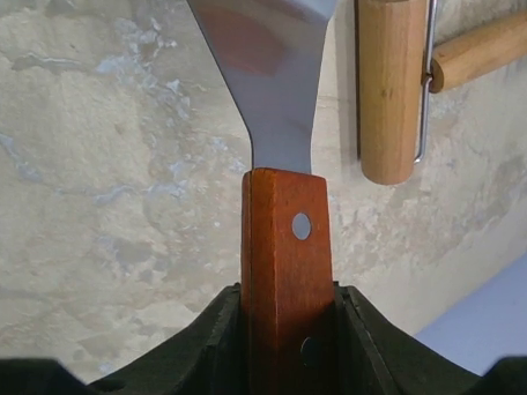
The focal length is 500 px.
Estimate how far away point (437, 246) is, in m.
0.424
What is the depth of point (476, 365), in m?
0.526
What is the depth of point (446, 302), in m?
0.509
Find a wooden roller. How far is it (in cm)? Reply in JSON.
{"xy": [392, 10], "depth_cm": 21.1}
